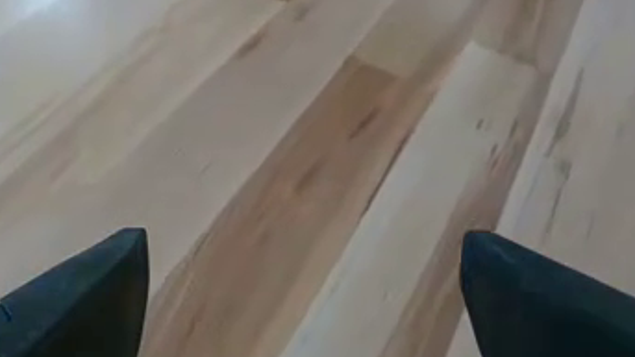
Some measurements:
Determine whether the surface at <156, 276> is positioned farther from the camera than the surface at <65, 4>. (yes/no)
Answer:
No
Now find how far the surface at <567, 274> is from the surface at <28, 200>. Measure in centimeters. Roughly is fine.
Answer:
18 cm
How far into the scene is the surface at <28, 200>, counting from the camera? Measure in centimeters. Roughly is fine.
Answer:
21 cm
Depth to the surface at <187, 300>, please. Measure in centimeters. Roughly is fine.
Answer:
19 cm
From this vantage point, how far off is the surface at <278, 206>? Measure in centimeters. Roughly is fine.
Answer:
23 cm
When you look at this photo, can you tell me which of the two, the surface at <567, 274> or the surface at <517, 160>, is positioned farther away from the camera that took it?
Answer:
The surface at <517, 160>
Measure the straight-line distance from the surface at <278, 206> to the surface at <187, 300>. Measure in centimeters. Roughly is fine.
Answer:
5 cm
How far is it from the surface at <65, 4> over to the surface at <517, 160>? Measure in centimeters. Roughly is fine.
Answer:
22 cm
